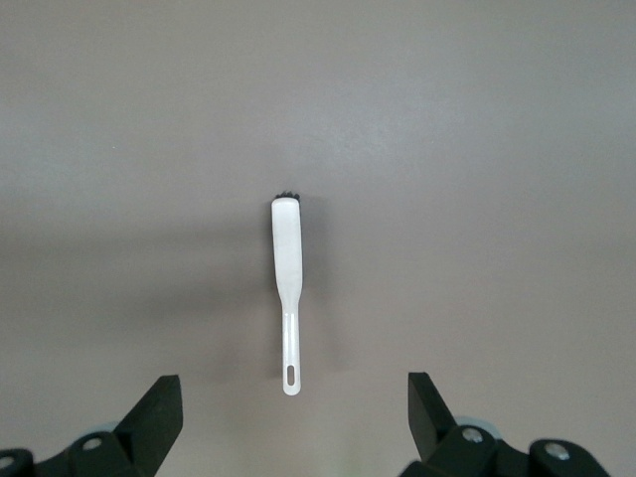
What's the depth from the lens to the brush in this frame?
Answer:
55.9cm
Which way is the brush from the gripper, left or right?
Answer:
Left
